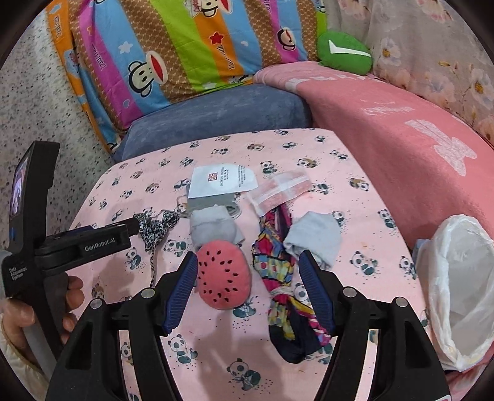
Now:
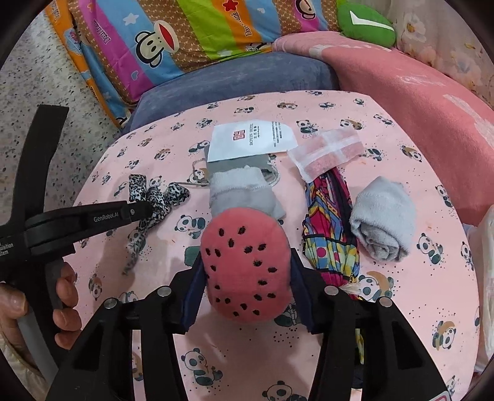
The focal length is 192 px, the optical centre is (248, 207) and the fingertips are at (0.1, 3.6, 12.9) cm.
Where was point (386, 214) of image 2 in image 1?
[309, 238]
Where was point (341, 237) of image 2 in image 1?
[279, 255]
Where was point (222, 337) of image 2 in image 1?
[197, 326]
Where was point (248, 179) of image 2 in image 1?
[216, 214]
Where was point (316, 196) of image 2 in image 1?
[265, 226]
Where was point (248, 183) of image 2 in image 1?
[216, 218]
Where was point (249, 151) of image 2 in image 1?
[220, 190]
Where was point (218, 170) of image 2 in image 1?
[195, 207]
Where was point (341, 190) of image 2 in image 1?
[285, 221]
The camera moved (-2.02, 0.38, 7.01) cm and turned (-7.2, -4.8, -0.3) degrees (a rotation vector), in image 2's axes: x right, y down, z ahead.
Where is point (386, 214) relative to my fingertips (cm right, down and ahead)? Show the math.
Same point in image 1: (309, 238)
Lens distortion: too large to triangulate
Depth by eye ≈ 10.8 cm
Right of the camera ≈ 9.6 cm
Down from the camera ≈ 0.5 cm
From the fingertips = (right, down, depth) - fingertips = (9.6, 0.5, 10.8) - (0.1, 3.6, 12.9) = (9.5, -3.1, -2.1) cm
Between the fingers? no
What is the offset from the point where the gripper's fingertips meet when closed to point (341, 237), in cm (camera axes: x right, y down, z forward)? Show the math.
Same point in image 1: (279, 255)
Lens distortion: too large to triangulate
Depth by eye ≈ 13.2 cm
Right of the camera ≈ 7.0 cm
Down from the camera ≈ 2.3 cm
From the fingertips = (right, down, depth) - fingertips = (7.0, 2.3, 13.2) - (0.1, 3.6, 12.9) = (6.9, -1.3, 0.3) cm
Between the fingers? no
